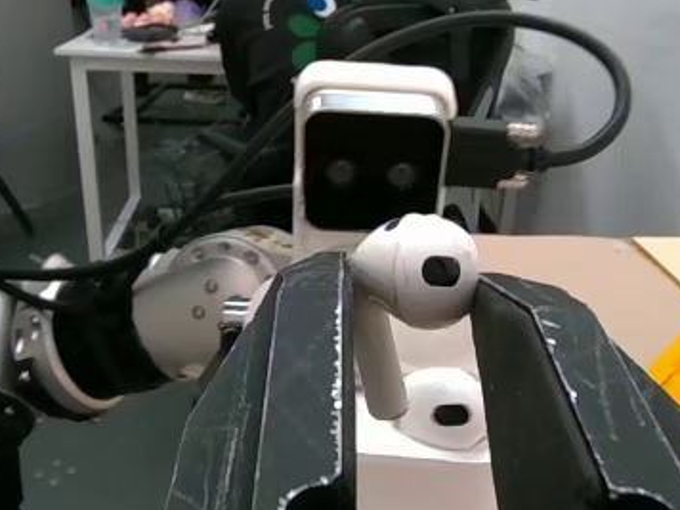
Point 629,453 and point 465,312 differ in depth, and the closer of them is point 629,453.
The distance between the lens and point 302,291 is 8.1 centimetres.
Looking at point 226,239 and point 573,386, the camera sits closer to point 573,386.
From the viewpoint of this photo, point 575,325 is 7.6 centimetres away.
